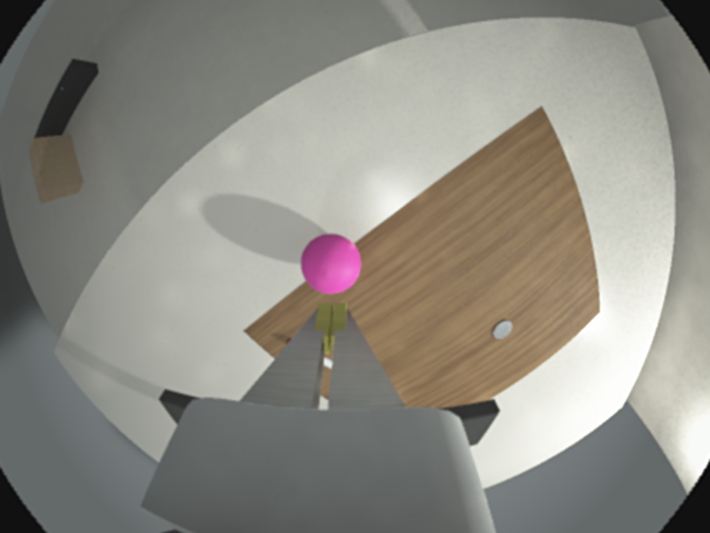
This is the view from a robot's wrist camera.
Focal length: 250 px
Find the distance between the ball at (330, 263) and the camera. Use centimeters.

Roughly 17.5 cm from the viewpoint.

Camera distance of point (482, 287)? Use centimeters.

I'd say 23.3 cm.

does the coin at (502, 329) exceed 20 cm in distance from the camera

Yes

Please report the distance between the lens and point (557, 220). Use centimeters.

Maybe 20.4 cm.

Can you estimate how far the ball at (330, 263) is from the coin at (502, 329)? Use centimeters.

They're about 21.4 cm apart.

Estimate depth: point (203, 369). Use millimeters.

It's roughly 285 mm from the lens.

